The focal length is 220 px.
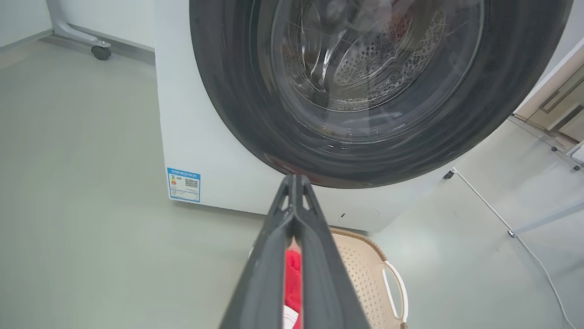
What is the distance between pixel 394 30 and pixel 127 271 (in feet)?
2.105

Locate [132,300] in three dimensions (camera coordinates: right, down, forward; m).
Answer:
(-0.297, 0.236, 0.404)

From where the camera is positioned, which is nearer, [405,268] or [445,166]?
[445,166]

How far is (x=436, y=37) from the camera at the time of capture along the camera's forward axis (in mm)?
329

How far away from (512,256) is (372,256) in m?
0.922

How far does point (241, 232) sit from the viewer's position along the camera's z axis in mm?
579

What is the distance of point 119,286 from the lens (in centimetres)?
41.2

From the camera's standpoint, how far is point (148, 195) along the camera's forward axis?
0.556 m

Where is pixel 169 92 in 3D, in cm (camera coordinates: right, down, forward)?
(-20.0, -13.5, 36.3)

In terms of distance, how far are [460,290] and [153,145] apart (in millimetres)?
1071

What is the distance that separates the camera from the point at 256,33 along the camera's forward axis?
0.300m

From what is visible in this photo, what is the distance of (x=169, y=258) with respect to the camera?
18.77 inches

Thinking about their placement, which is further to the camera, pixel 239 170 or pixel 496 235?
pixel 496 235

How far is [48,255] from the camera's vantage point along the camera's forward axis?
1.313ft

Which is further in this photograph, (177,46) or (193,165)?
(193,165)

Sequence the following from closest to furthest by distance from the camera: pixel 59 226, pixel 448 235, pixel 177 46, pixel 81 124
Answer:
pixel 177 46
pixel 59 226
pixel 81 124
pixel 448 235

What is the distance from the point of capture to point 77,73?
0.750 metres

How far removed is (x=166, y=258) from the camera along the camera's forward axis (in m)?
0.475

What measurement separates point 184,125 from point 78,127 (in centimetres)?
45.5

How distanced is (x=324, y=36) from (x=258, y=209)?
0.421 meters

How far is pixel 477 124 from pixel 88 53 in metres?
1.280

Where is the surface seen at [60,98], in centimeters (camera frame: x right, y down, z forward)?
(-71.1, -23.6, 65.0)

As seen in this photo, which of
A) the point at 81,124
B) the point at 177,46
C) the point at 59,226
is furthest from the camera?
the point at 81,124
